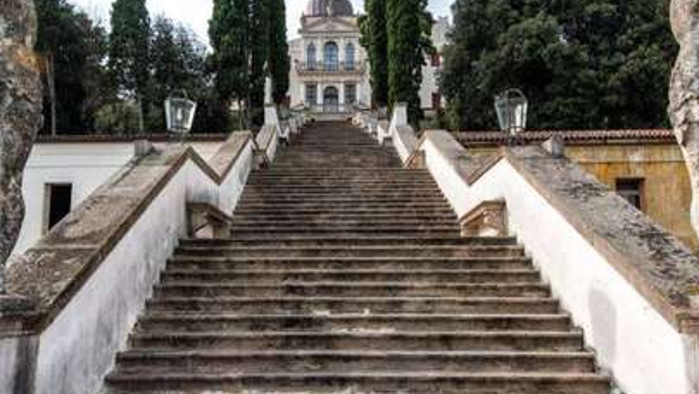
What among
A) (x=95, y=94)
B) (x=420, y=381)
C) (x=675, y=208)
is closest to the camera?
(x=420, y=381)

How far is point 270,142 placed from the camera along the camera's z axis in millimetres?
15508

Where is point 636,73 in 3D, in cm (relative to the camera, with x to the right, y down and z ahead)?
(950, -408, 1974)

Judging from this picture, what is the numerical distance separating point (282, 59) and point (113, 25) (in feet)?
31.3

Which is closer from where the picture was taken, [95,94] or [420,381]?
[420,381]

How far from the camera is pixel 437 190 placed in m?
10.5

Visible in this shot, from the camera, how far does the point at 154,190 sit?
232 inches

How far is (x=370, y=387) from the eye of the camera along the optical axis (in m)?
4.57

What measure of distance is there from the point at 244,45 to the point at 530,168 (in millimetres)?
19477

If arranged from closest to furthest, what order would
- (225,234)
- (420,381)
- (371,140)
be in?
(420,381) → (225,234) → (371,140)

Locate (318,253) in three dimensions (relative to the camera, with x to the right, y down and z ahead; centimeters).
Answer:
(-35, 64, 677)

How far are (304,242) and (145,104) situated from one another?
19.7 metres

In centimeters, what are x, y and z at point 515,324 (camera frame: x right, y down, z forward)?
(147, 113, 523)

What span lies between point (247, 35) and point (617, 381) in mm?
22178

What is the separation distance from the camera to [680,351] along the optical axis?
3.54 meters

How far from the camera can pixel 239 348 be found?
507cm

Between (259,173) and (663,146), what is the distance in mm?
8829

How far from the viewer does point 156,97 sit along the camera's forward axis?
24.4 metres

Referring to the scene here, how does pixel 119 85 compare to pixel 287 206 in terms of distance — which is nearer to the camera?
pixel 287 206

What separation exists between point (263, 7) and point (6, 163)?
77.7 feet

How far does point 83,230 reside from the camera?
4813 millimetres

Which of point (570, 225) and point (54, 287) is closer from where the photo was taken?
point (54, 287)

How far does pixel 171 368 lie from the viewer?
480cm
